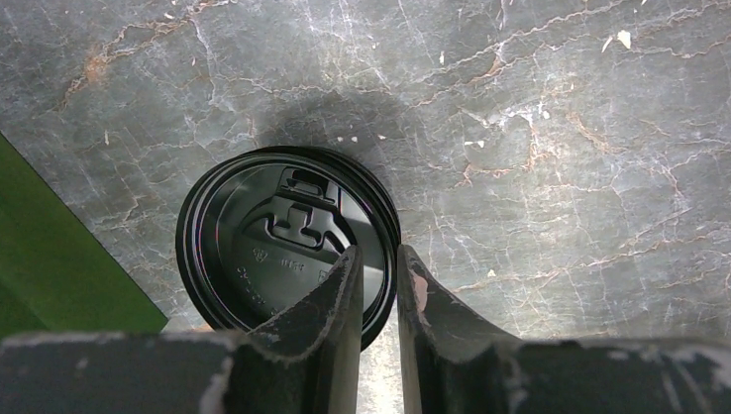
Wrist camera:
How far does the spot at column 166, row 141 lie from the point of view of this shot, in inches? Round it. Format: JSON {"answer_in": 9}
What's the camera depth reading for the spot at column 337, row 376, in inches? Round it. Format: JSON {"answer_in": 3}
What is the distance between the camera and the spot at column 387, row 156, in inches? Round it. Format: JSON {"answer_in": 8}
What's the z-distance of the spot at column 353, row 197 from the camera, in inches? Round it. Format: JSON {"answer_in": 7}
